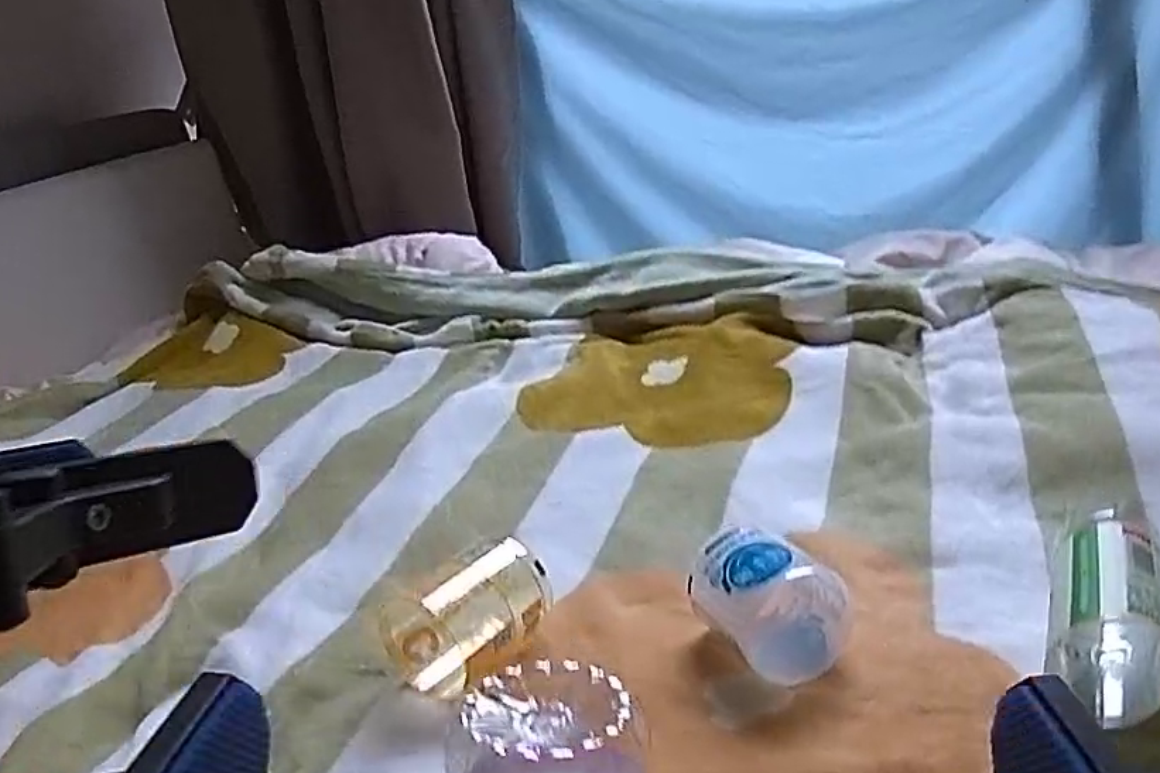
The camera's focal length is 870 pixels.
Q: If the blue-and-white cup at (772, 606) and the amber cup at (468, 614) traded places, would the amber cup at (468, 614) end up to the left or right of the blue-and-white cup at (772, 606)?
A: right
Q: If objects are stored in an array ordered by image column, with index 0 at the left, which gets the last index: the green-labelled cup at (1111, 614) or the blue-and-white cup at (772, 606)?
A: the green-labelled cup
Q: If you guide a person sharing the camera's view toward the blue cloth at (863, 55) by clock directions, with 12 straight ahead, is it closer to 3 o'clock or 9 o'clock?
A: 3 o'clock
